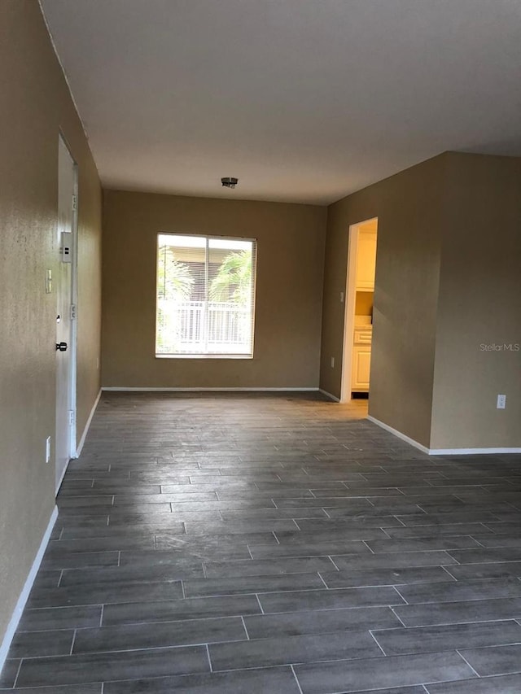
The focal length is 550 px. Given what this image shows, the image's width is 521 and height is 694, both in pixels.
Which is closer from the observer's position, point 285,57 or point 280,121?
point 285,57

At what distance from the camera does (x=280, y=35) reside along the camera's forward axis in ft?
8.07

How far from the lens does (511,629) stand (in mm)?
2092

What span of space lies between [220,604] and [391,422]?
10.6 feet

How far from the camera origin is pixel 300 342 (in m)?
7.21

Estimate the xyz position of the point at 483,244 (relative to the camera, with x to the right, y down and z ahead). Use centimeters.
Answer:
(178, -82, 437)

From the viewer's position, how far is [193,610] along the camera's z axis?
6.99 ft

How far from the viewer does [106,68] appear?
2.92 metres

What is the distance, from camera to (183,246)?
6789mm

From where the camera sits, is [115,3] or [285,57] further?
[285,57]

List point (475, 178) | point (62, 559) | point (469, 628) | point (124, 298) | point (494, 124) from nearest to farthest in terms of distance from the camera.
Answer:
point (469, 628) < point (62, 559) < point (494, 124) < point (475, 178) < point (124, 298)

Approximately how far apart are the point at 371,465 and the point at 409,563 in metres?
1.49

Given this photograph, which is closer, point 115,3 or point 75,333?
point 115,3

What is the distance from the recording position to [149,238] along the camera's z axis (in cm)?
665

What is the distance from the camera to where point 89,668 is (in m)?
1.78

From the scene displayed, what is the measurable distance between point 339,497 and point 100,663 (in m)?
1.88

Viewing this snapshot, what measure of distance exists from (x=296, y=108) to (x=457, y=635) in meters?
2.94

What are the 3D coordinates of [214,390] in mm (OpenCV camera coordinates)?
(-585, 549, 6992)

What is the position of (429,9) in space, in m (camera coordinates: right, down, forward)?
(0.68, -1.35, 2.20)

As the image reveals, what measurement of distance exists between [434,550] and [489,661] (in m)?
0.82

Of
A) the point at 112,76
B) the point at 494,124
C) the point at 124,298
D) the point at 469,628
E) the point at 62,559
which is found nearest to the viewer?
the point at 469,628

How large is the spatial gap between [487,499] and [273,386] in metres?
3.97

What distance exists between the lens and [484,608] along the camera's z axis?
223 centimetres
